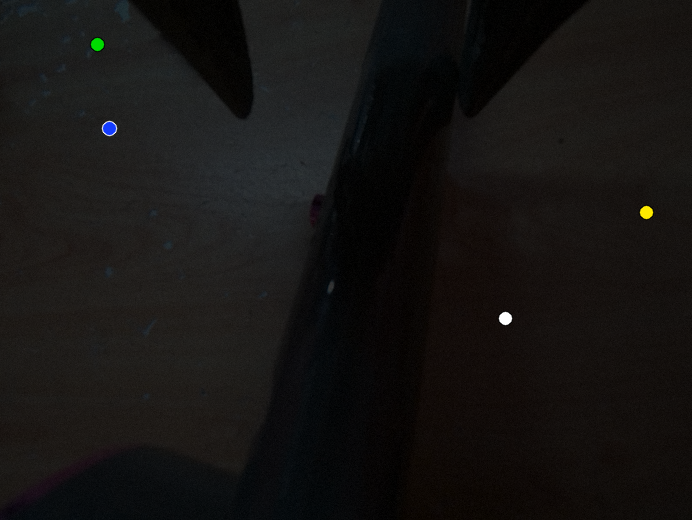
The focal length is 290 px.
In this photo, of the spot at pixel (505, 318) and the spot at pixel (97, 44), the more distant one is the spot at pixel (97, 44).
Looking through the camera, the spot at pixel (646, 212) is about 11.3cm away.
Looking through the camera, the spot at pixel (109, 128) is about 16.7cm away.
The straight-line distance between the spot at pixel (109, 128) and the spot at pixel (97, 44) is 6.0cm.
